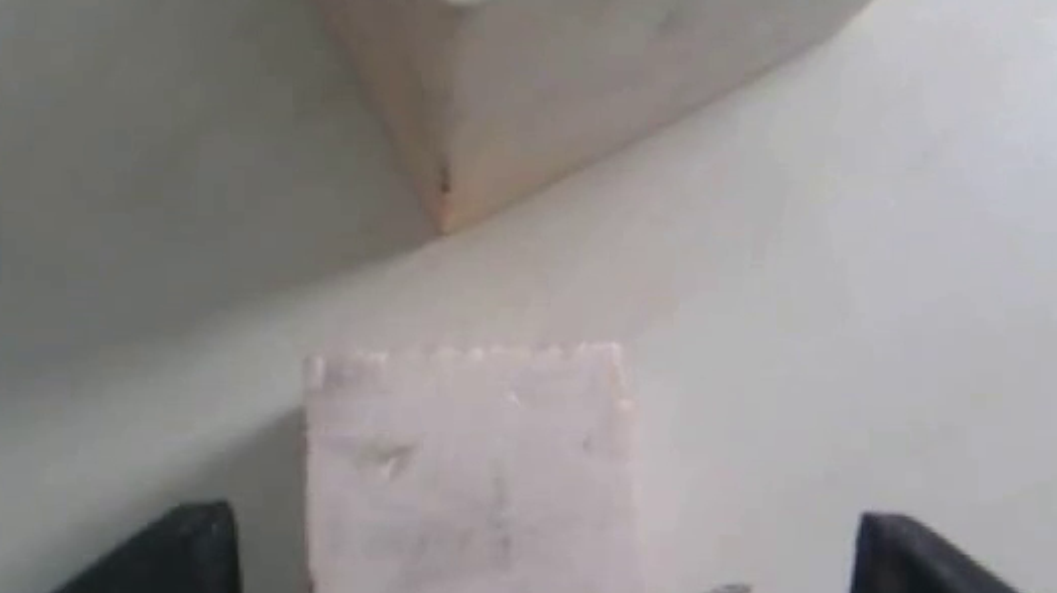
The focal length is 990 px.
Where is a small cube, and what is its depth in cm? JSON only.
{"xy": [477, 551], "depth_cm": 11.5}
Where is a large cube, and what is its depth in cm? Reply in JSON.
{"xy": [531, 23], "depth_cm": 9.9}
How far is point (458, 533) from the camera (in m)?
0.116
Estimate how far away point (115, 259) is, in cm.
15.3
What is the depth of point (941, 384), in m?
0.164
